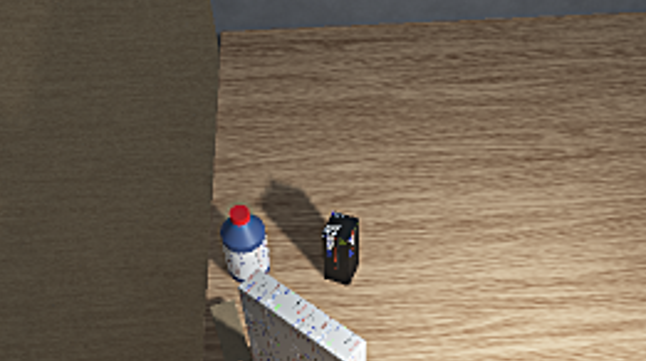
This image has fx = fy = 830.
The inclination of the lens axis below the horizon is 50 degrees.
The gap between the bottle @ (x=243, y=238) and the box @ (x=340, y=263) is 0.092 meters.
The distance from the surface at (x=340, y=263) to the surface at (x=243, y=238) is 0.154 meters.
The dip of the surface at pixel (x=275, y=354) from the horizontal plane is 90 degrees.
